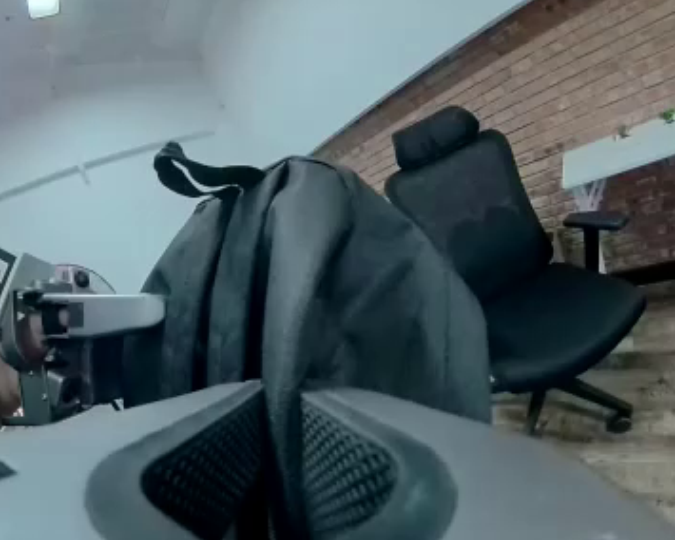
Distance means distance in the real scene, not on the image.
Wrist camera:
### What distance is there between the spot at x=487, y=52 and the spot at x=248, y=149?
Roughly 206.1 cm in a straight line.

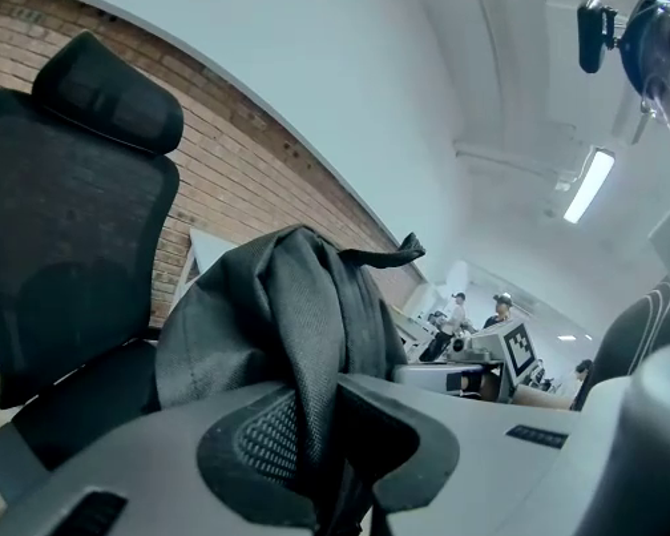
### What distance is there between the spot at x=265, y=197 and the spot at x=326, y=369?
Roughly 113.0 cm in a straight line.

